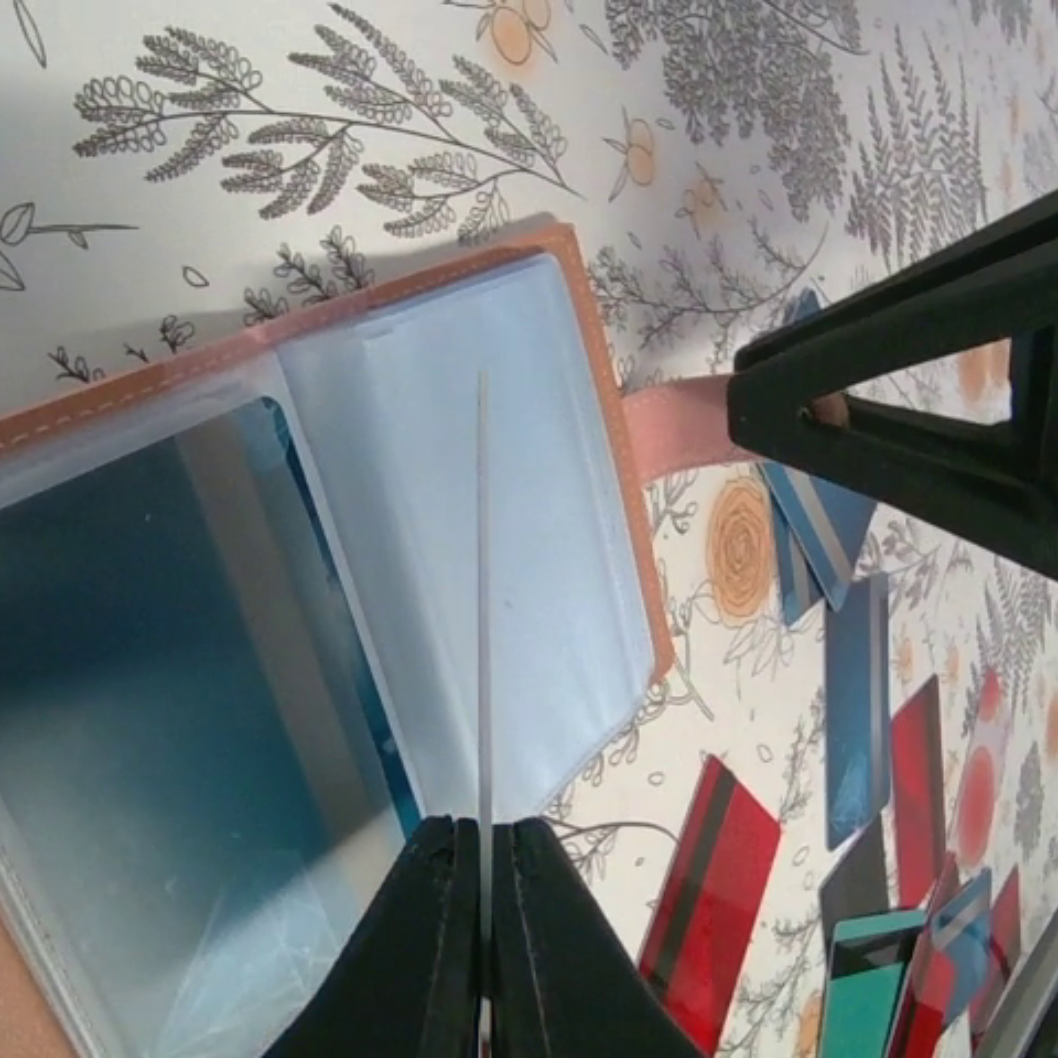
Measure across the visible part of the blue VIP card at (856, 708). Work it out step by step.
True size ~ 8.5 cm
Edges: (853, 585), (860, 828)
Apparent size = sqrt((860 - 853)**2 + (828 - 585)**2) = 243 px
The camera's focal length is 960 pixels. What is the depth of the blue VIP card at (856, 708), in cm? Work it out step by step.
Depth = focal length * true size / apparent size = 960 * 8.5 / 243 = 33.6 cm
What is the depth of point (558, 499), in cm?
18.4
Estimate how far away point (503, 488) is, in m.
0.172
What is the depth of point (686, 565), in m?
0.239
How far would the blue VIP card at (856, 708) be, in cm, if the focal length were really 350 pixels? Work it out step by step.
Depth = focal length * true size / apparent size = 350 * 8.5 / 243 = 12.2 cm
